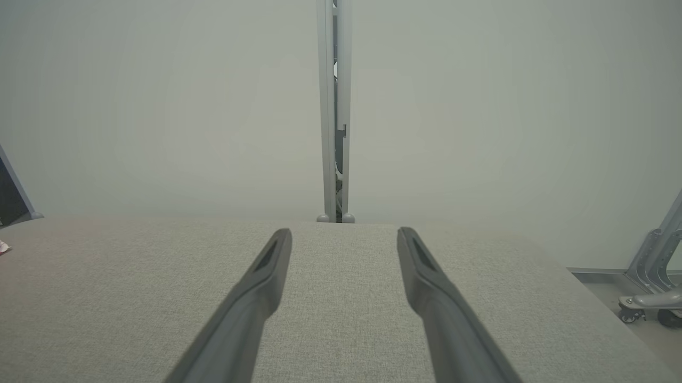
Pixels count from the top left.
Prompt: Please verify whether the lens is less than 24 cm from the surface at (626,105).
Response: No

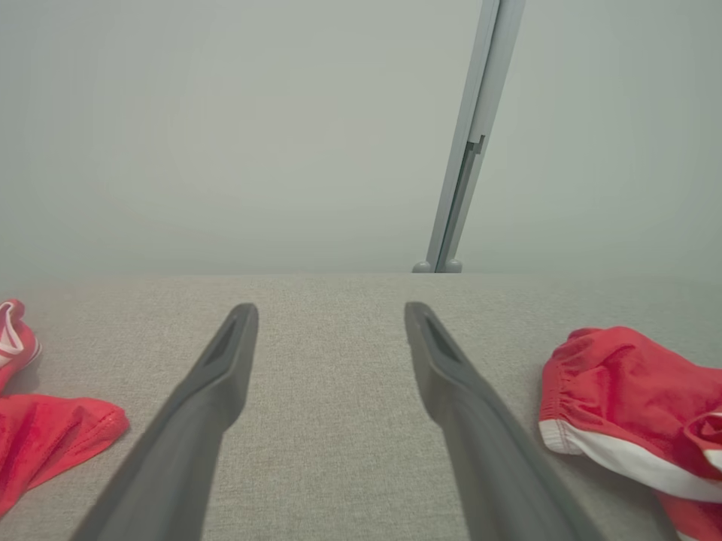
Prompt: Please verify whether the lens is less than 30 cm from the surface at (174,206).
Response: No

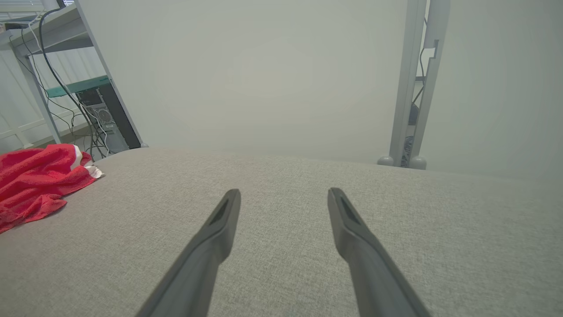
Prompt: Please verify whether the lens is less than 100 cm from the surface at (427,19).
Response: Yes

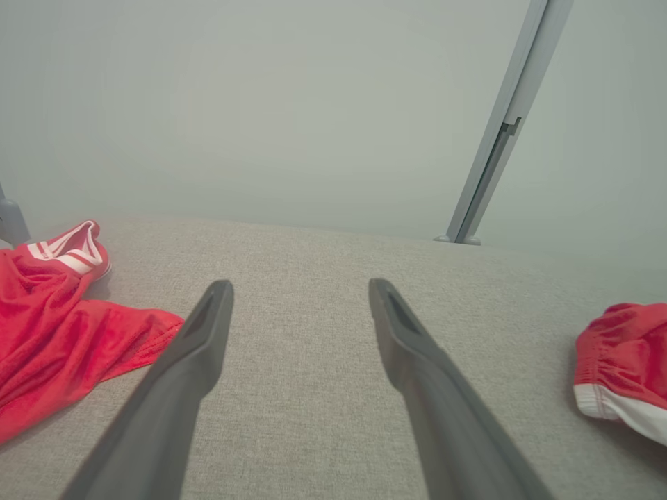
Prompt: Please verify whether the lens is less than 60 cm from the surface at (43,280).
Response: Yes

